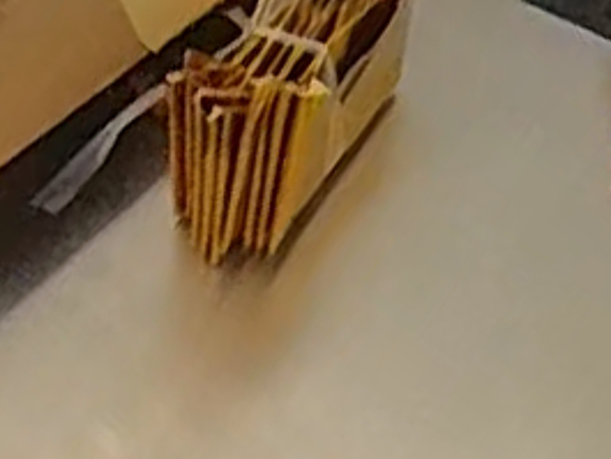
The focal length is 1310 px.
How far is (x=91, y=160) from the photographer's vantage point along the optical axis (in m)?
0.403

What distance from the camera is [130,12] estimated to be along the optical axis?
43.5 cm

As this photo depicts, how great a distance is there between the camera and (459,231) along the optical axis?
45.3cm

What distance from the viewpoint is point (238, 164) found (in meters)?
0.394

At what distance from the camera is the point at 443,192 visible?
462 mm

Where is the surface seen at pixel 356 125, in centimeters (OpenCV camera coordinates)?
(1.7, -3.5, 45.1)

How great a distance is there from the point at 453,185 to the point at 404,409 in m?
0.092

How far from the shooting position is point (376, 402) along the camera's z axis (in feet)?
1.355

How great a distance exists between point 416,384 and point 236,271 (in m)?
0.072

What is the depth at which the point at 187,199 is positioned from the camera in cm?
42.0

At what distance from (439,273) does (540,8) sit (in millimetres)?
131

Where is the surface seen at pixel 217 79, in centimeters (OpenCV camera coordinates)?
(-2.6, -4.4, 38.8)

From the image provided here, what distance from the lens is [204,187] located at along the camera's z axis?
1.342ft

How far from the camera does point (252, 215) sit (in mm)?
412

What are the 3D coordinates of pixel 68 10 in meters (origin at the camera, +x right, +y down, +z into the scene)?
(-0.075, -0.069, 0.422)
